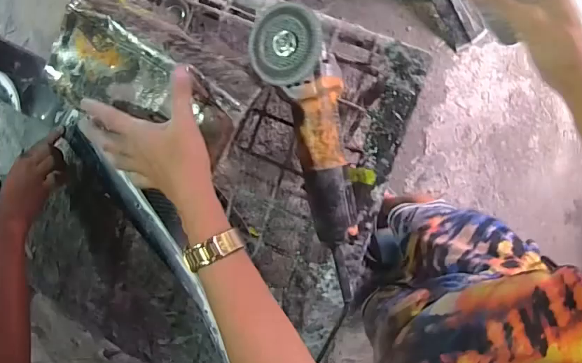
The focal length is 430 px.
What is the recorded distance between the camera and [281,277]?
0.59 metres

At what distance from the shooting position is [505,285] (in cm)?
34.0

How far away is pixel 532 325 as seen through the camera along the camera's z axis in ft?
0.86

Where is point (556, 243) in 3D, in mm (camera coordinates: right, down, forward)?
(914, 252, 1303)

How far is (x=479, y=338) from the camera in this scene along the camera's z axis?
0.31 metres

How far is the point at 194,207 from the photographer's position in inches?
14.91

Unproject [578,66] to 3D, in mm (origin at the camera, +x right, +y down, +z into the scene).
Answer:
(211, -83, 259)

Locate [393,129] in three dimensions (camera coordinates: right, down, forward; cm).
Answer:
(13.0, -6.7, 53.2)

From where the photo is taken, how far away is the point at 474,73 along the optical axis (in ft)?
4.33

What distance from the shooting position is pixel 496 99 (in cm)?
131.2

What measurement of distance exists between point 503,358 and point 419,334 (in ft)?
0.47

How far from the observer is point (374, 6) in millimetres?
1359

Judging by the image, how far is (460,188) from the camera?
1362 millimetres
